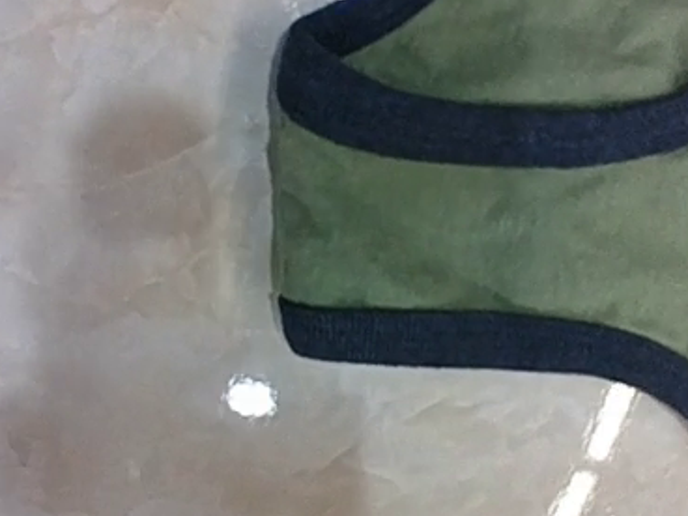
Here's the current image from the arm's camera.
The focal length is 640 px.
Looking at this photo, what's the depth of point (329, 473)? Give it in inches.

7.3 inches.

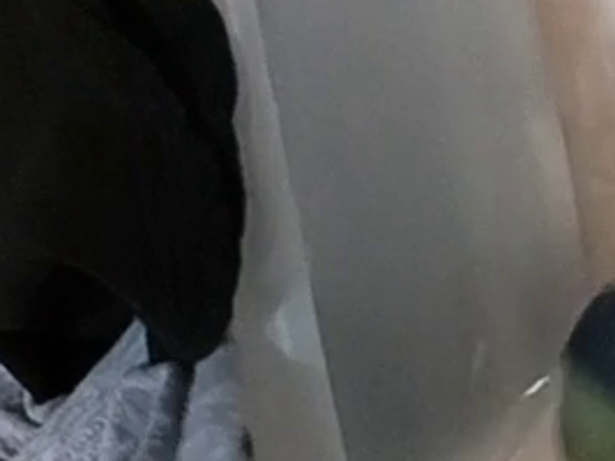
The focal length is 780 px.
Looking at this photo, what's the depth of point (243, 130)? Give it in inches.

3.8 inches.

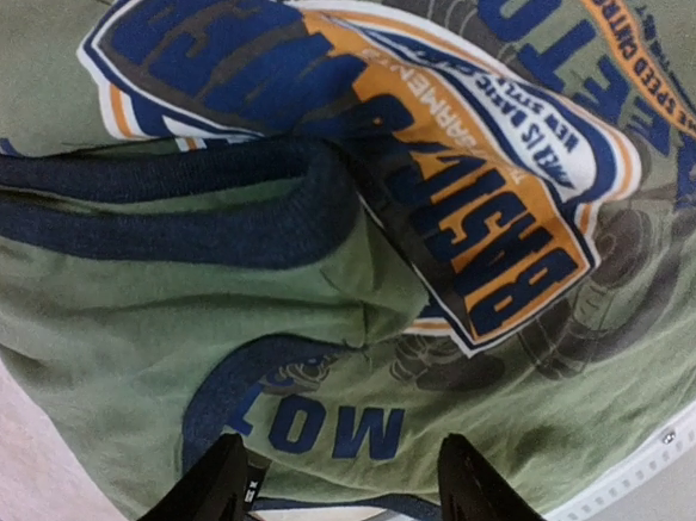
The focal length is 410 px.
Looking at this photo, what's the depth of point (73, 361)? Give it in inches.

4.9 inches.

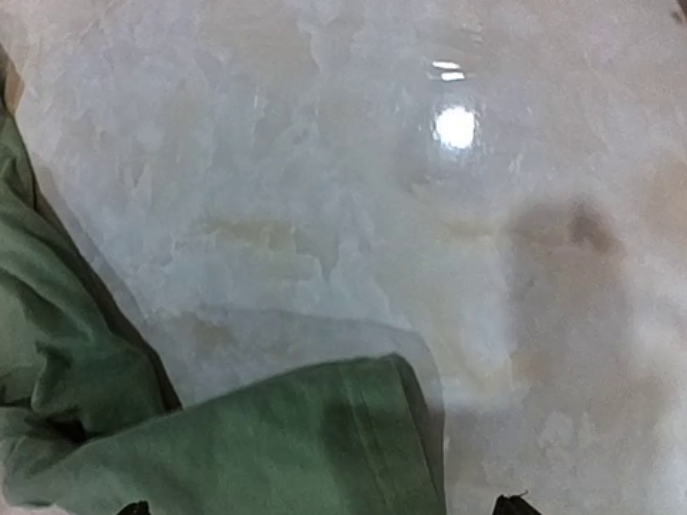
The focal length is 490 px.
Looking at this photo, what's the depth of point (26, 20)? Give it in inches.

9.6 inches.

